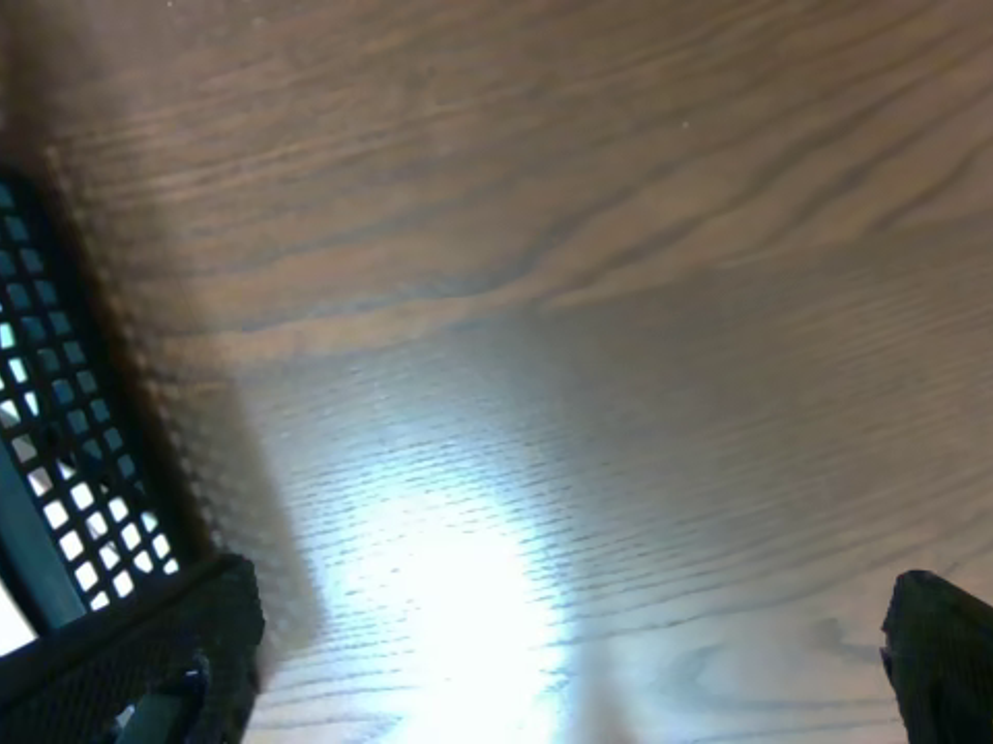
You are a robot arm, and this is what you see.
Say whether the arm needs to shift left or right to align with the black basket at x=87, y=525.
Left.
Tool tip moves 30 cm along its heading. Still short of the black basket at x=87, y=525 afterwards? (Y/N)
N.
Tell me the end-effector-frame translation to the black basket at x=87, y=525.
Left: 18.0 cm / down: 8.6 cm / forward: 12.9 cm.
